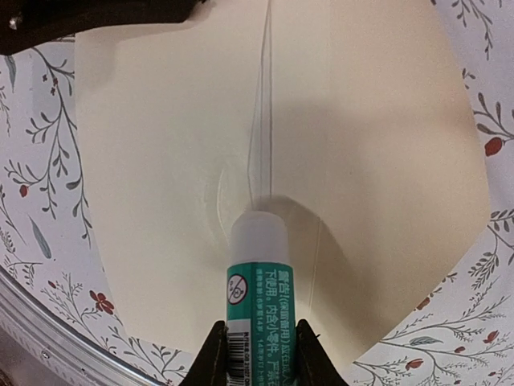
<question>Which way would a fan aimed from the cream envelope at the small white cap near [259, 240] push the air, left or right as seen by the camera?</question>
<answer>Left.</answer>
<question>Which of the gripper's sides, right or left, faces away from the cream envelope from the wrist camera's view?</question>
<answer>Left.</answer>
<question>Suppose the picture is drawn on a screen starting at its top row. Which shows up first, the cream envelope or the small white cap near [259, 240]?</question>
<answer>The cream envelope.</answer>
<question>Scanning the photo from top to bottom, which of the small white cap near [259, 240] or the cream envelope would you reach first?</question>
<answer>The cream envelope.</answer>
